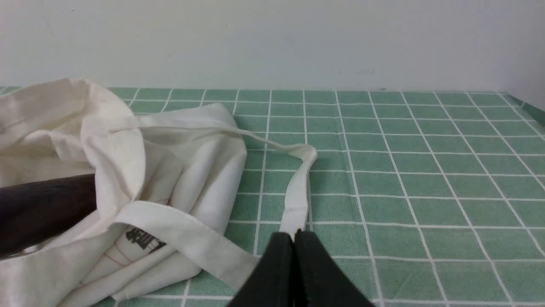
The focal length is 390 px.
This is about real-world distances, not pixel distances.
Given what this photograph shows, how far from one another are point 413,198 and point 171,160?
235 mm

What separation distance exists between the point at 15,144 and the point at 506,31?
0.574 meters

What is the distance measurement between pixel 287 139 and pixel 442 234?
0.194m

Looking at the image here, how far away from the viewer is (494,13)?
1.554 ft

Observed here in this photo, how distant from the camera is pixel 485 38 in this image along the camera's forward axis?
0.497 metres

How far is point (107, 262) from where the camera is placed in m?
0.275

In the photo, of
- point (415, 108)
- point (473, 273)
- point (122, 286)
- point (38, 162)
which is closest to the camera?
point (473, 273)

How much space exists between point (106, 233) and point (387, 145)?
0.309 meters

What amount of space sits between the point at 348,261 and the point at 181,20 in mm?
348

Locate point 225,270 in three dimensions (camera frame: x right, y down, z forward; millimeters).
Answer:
(-30, 73, 250)

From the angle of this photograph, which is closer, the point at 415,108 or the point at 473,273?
the point at 473,273

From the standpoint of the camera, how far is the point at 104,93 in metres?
0.372

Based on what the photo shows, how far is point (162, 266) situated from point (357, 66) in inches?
14.53

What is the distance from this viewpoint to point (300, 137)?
456 millimetres

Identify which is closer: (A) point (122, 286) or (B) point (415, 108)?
(A) point (122, 286)

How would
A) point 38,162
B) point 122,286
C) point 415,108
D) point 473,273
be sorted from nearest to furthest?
1. point 473,273
2. point 122,286
3. point 38,162
4. point 415,108

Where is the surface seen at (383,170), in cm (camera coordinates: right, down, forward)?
(11.7, 1.4, 40.8)

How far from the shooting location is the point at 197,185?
13.57 inches

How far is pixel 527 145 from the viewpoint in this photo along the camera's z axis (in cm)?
45.3

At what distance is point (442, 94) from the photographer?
545 mm

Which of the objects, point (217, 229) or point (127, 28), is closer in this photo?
point (217, 229)

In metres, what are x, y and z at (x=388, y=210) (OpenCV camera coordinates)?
(0.108, 0.050, 0.361)

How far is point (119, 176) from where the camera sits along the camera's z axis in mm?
314
